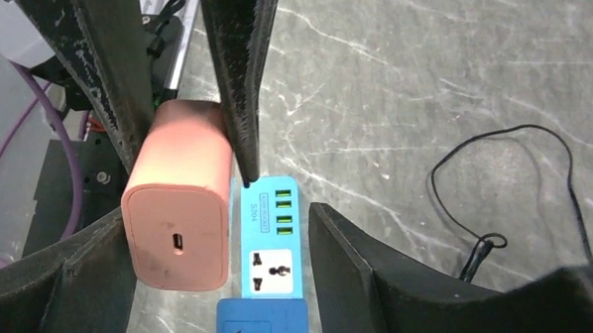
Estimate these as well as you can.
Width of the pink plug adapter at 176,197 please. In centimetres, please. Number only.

2.6

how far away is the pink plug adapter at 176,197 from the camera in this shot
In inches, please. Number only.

4.2

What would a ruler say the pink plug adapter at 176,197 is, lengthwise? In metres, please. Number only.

0.056

